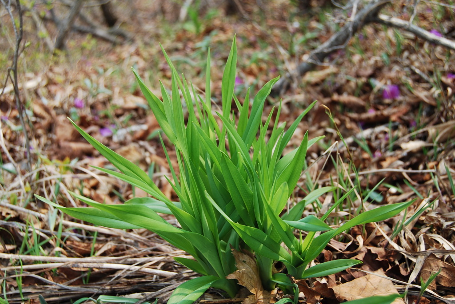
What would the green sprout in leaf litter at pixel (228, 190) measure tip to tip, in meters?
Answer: It measures roughly 0.41 m.
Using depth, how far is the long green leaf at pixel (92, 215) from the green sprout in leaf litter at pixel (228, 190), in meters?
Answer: Around 0.15 m, point to point.
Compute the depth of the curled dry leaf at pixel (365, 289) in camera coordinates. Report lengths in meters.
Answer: 0.51 m, roughly.
